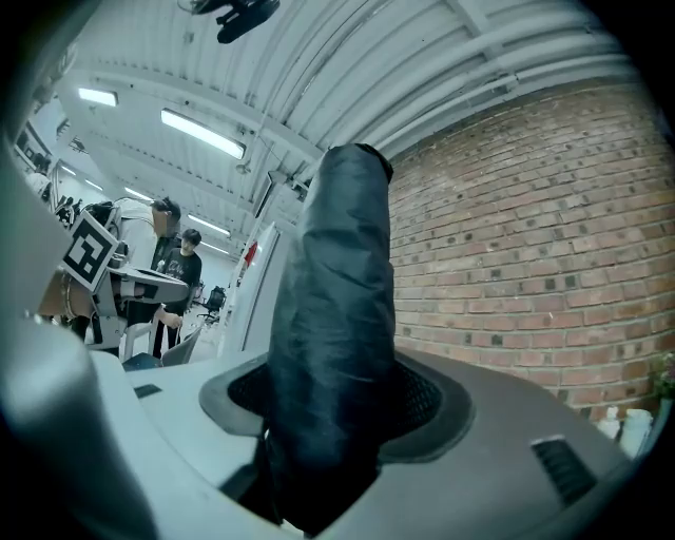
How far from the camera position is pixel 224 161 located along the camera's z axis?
1959 millimetres

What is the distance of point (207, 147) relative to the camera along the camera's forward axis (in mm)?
1666

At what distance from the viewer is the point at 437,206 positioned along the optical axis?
748 millimetres

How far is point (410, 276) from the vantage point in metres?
0.752

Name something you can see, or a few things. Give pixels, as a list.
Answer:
- umbrella [338, 307]

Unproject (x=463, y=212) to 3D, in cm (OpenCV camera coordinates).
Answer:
(60.6, -26.8, 61.8)

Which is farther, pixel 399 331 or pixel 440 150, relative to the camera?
pixel 440 150

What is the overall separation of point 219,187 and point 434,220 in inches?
141.73

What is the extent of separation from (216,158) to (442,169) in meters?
3.014

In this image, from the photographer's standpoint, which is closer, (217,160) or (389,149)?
(389,149)

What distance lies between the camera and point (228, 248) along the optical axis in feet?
13.529

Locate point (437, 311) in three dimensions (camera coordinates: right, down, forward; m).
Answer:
(0.423, 0.179, 0.592)

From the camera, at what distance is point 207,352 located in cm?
205.6

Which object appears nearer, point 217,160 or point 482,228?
point 482,228

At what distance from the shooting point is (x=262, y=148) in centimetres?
172.2

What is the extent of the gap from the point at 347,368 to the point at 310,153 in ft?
6.713

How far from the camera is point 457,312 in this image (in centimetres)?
52.6

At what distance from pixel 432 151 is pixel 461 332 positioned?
115.6 centimetres
